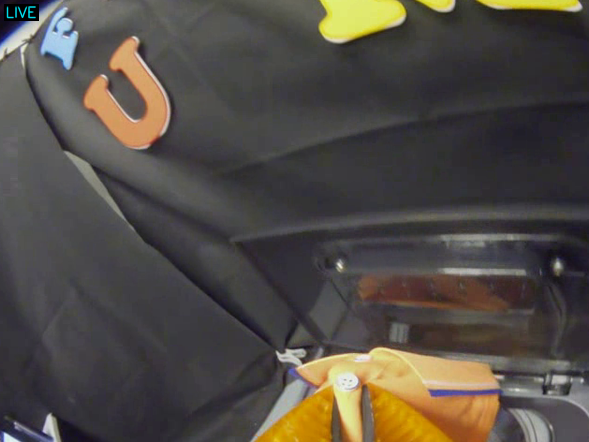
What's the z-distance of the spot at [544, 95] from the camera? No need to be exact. 28 cm
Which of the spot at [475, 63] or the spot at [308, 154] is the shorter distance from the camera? The spot at [475, 63]
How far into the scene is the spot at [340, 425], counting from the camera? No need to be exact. 9 cm
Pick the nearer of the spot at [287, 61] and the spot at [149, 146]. The spot at [287, 61]
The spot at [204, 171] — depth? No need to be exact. 66 cm
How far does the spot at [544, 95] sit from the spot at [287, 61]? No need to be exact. 38 cm
